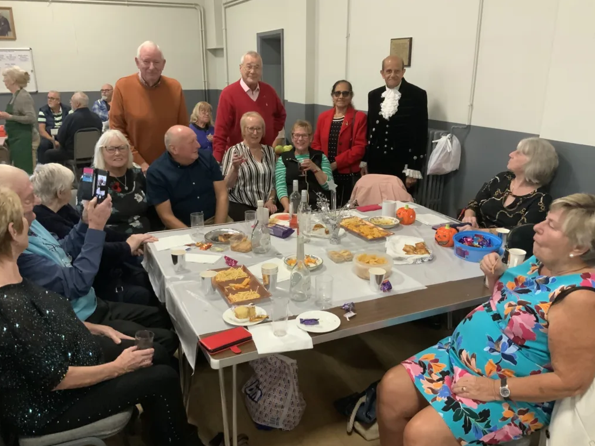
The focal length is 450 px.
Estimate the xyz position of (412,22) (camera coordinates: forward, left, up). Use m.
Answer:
(3.91, -0.99, 1.74)

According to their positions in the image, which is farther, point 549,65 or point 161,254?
point 549,65

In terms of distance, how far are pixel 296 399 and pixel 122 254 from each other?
3.65ft

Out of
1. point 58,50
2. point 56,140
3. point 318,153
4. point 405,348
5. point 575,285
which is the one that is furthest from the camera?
point 58,50

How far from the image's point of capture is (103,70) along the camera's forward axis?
759cm

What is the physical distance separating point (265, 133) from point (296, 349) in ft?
8.07

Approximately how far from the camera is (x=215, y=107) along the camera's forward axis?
8396 mm

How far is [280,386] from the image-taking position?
6.60ft

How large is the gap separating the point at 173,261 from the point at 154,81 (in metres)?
1.78

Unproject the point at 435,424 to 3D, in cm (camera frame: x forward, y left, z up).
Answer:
(146, -45, -65)

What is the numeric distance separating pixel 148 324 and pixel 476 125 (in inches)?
109

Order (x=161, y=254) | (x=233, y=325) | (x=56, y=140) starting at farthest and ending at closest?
(x=56, y=140)
(x=161, y=254)
(x=233, y=325)

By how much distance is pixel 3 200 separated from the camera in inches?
53.5

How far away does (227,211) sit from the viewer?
306 centimetres

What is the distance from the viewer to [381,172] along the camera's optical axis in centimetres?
384

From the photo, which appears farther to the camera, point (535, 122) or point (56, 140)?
point (56, 140)

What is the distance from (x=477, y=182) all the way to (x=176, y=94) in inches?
94.3

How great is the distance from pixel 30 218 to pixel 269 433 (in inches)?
53.4

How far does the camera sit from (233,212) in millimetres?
3249

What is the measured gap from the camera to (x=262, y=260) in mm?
2068

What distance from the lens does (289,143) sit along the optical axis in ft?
18.7

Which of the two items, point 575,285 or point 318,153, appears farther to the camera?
point 318,153

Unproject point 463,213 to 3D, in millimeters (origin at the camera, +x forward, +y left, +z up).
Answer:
(2879, -1057, 58)
